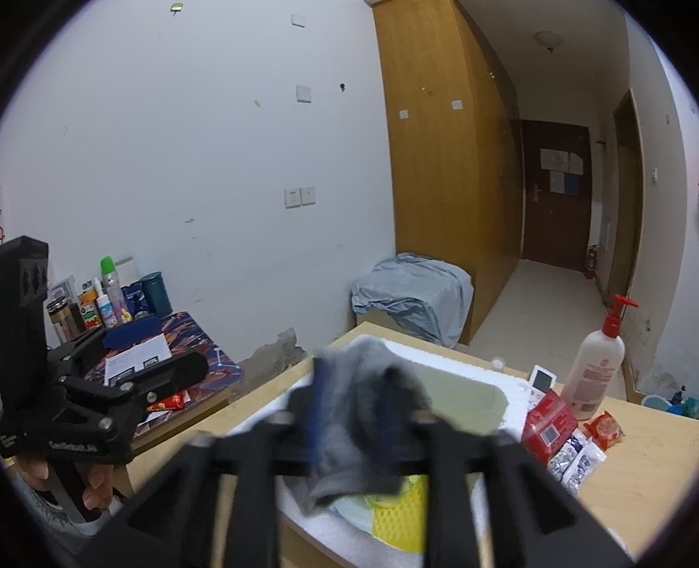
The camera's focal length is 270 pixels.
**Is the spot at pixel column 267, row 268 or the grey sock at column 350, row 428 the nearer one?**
the grey sock at column 350, row 428

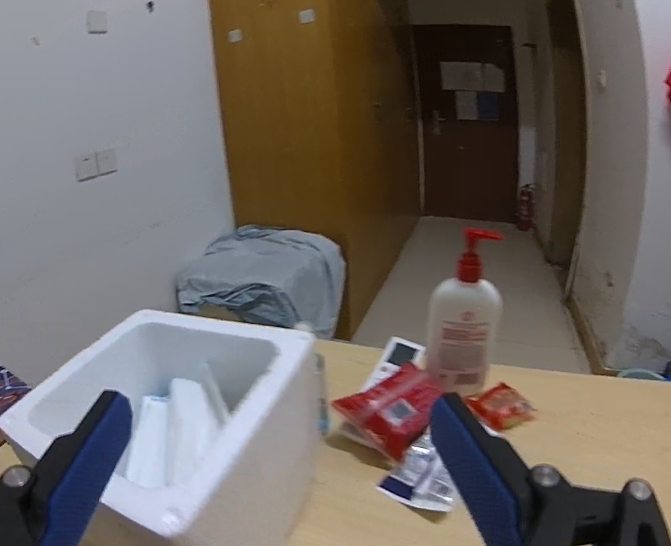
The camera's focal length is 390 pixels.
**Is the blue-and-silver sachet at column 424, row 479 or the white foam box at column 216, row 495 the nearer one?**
the white foam box

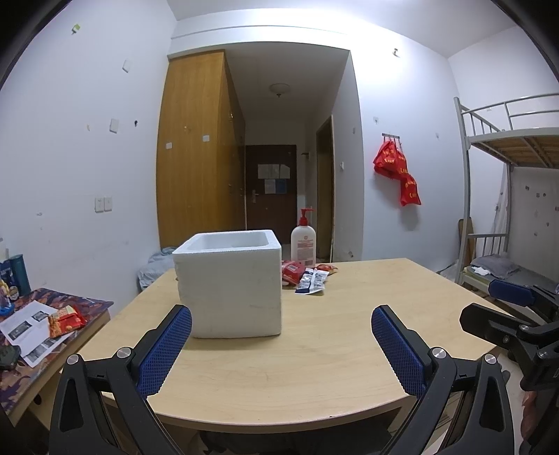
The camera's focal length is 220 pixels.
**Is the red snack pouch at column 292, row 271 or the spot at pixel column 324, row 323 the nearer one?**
the spot at pixel column 324, row 323

